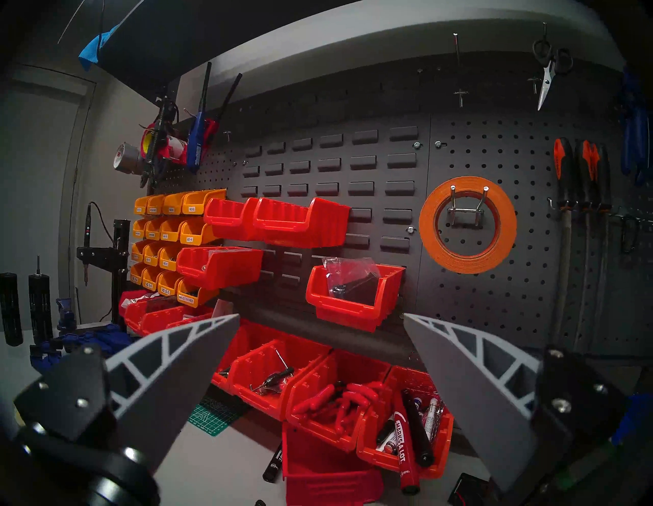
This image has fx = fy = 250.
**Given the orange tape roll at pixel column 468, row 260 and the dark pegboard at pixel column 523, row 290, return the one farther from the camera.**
the dark pegboard

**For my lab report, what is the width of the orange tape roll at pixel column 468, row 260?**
11.3 cm

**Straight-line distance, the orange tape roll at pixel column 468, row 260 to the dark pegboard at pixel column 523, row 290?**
15.2 cm

